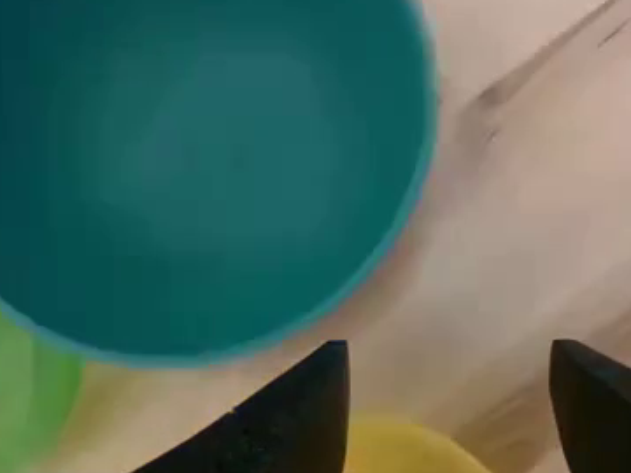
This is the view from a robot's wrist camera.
Which one is farther, camera-wise: the teal bowl at column 167, row 141 or the spot at column 344, row 398?
A) the spot at column 344, row 398
B) the teal bowl at column 167, row 141
B) the teal bowl at column 167, row 141
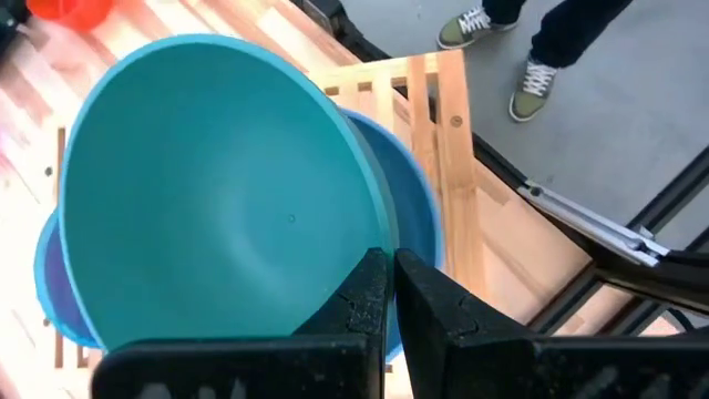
Which one is farther, camera-wise: the spot at column 137, row 266 or the spot at column 230, row 27?
A) the spot at column 137, row 266
B) the spot at column 230, row 27
B) the spot at column 230, row 27
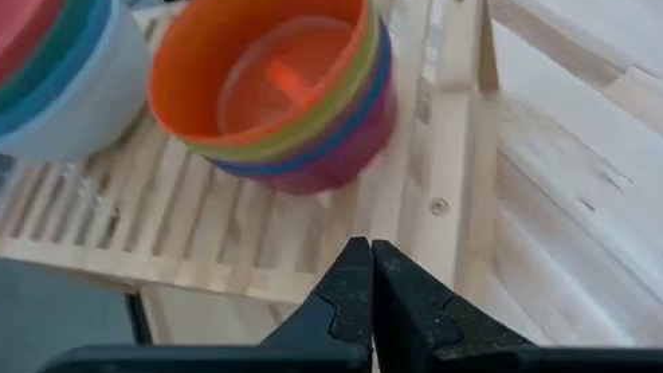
Which one is farther, camera-wise: the bowls at column 314, row 152 or the spot at column 576, row 192?
A) the bowls at column 314, row 152
B) the spot at column 576, row 192
B) the spot at column 576, row 192
